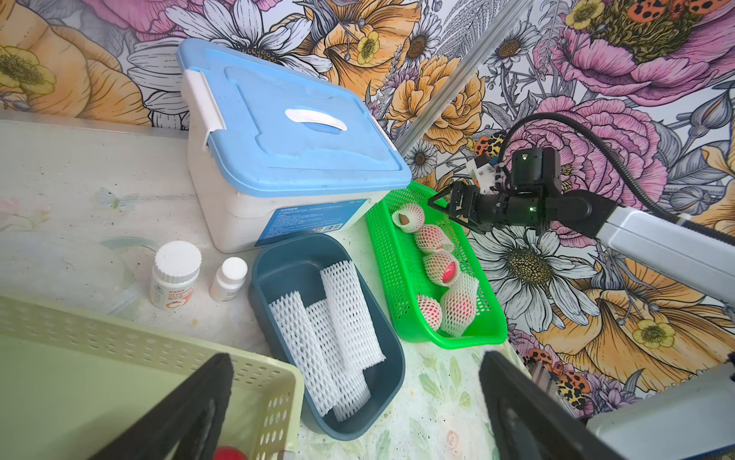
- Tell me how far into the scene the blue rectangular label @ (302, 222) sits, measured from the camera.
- 41.0 centimetres
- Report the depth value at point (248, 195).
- 28.3 centimetres
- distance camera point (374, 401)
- 33.9 centimetres
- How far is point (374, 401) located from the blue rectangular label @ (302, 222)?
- 25.5 centimetres
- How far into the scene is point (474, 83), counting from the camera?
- 76.0 centimetres
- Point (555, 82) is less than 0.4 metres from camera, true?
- No
